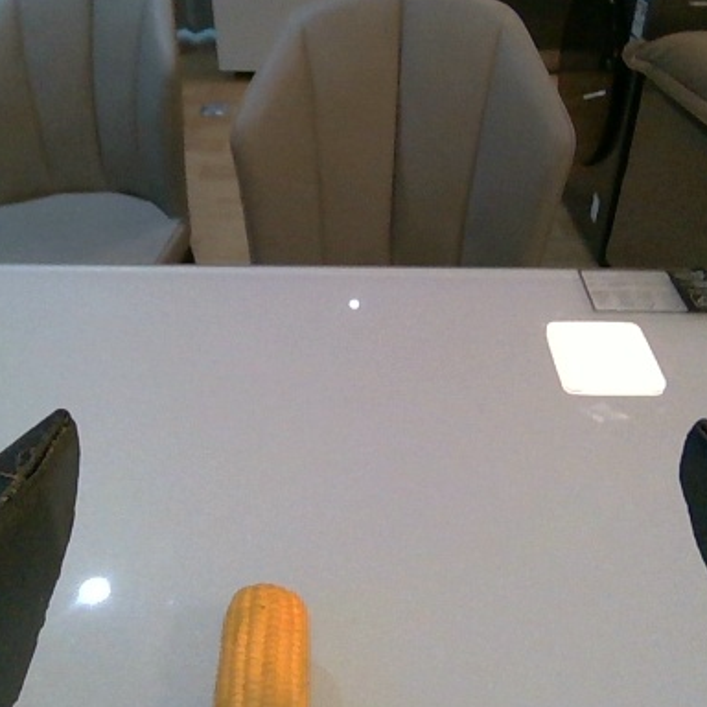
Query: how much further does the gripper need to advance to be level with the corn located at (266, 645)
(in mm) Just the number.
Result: 150
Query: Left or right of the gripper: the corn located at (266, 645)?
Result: left
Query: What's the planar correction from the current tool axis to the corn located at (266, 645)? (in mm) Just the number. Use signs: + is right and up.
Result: [-35, -276]
